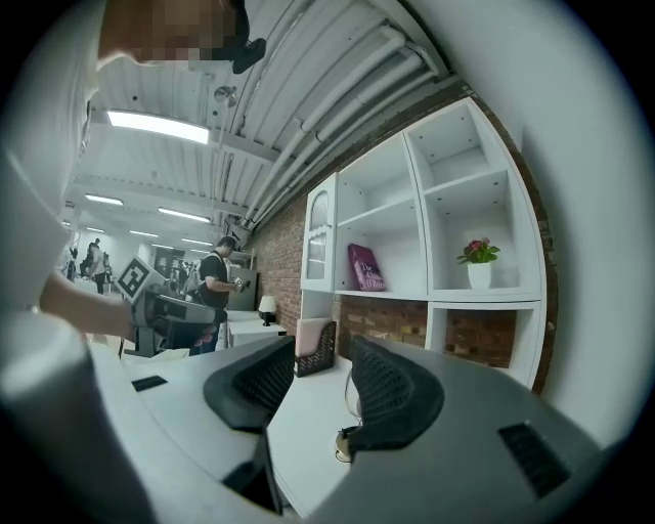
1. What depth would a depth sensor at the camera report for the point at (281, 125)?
136.7 cm
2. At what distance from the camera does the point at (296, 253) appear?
174.5 cm
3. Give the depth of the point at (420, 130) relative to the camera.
44.4 cm
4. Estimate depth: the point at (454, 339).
49.0 cm
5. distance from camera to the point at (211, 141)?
122.2 cm
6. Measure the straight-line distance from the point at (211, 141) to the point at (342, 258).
191.5 cm
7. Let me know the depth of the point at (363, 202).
91.3 cm
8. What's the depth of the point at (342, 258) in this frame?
74.5 cm
